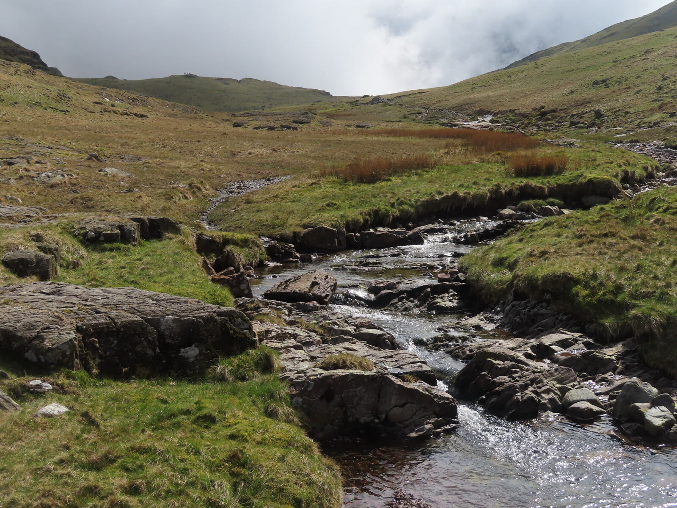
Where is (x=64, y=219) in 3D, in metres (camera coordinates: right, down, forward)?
(-12.22, -1.56, 21.56)

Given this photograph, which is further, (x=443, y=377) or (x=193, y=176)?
(x=193, y=176)

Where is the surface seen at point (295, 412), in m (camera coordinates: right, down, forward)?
(-1.03, 3.77, 11.47)

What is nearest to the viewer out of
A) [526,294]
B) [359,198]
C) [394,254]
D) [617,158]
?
[526,294]

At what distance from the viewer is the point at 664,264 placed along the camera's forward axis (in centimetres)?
1659

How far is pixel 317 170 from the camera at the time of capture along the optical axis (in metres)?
53.2

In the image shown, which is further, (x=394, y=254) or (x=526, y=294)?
(x=394, y=254)

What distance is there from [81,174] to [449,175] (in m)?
32.8

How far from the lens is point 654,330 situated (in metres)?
13.7

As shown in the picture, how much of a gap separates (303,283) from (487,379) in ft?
34.9

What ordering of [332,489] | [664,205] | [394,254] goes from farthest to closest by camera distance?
[394,254] → [664,205] → [332,489]

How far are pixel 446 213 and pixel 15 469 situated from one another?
110 feet

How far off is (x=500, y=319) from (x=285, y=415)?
34.4 ft

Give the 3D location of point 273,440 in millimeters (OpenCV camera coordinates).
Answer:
(-1311, 3796, 9805)

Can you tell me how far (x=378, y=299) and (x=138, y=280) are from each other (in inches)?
400

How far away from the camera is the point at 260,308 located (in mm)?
18609

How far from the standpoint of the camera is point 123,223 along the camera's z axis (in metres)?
21.5

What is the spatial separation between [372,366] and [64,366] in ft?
24.3

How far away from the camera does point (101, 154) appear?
185ft

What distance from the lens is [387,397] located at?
477 inches

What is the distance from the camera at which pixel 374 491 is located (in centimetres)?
953

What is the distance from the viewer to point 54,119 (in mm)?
79812

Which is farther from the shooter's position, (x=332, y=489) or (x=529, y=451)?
(x=529, y=451)
